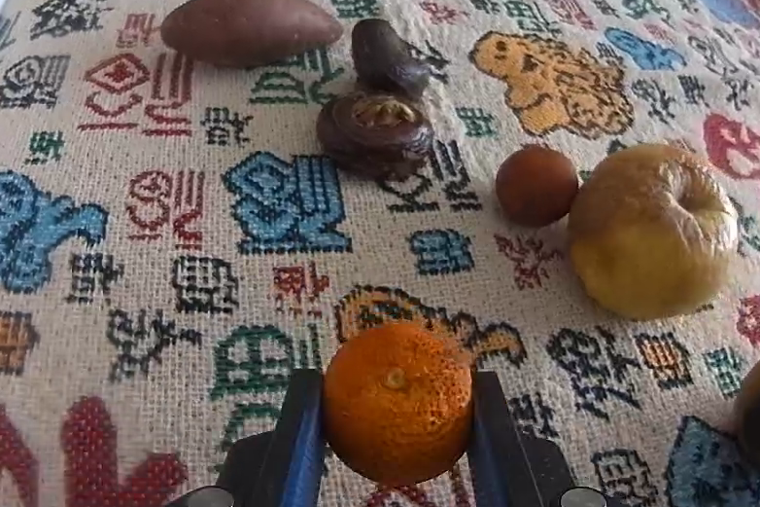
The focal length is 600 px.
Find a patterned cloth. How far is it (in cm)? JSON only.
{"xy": [166, 213], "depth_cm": 20.5}
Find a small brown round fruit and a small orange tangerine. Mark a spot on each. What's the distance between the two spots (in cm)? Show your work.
Small brown round fruit: pixel (535, 187), depth ≈ 22.0 cm
Small orange tangerine: pixel (398, 403), depth ≈ 9.6 cm
Difference across the image ≈ 6.9 cm
Depth difference = 22.0 - 9.6 = 12.4 cm
Total distance = sqrt(difference across the image^2 + depth difference^2) = sqrt(6.9^2 + 12.4^2) = 14.2 cm
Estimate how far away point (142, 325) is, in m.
0.18
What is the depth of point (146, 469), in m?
0.15
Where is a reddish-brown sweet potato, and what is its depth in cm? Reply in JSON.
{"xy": [251, 31], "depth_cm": 24.5}
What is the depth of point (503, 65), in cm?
30.6
